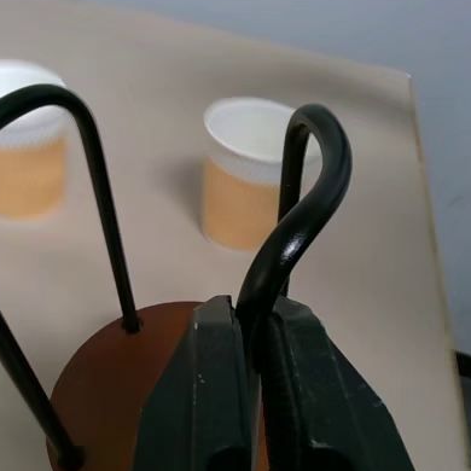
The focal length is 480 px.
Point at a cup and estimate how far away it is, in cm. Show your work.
Location: (245, 127)
Opposite edges: (229, 248), (250, 98)
Apparent size = √((250 - 229)² + (248 - 98)²) = 151 px
Actual size ≈ 9.9 cm
Distance from the camera = focal length · actual size / apparent size = 480 · 9.9 / 151 = 31.5 cm
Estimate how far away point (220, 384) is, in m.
0.067
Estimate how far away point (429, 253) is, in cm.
35.5
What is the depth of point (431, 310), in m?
0.317
